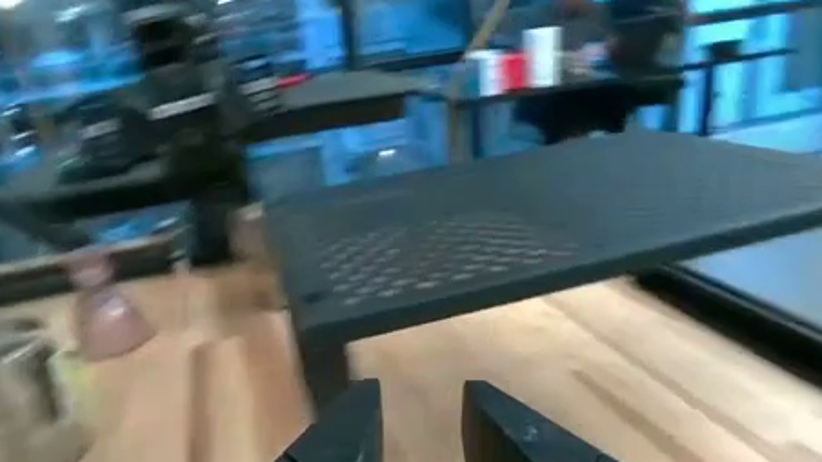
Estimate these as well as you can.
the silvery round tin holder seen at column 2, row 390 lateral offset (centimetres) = left by 23.2
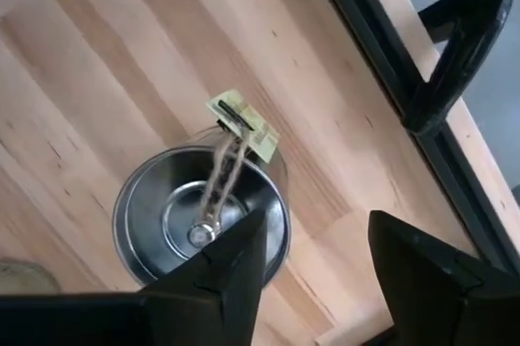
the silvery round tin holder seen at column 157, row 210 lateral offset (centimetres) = left by 6.9
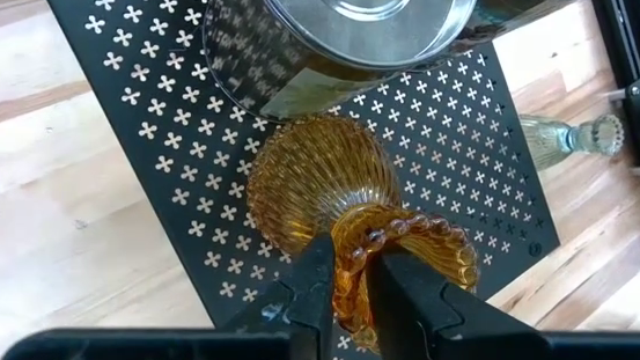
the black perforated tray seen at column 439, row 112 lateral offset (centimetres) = right by 6.0
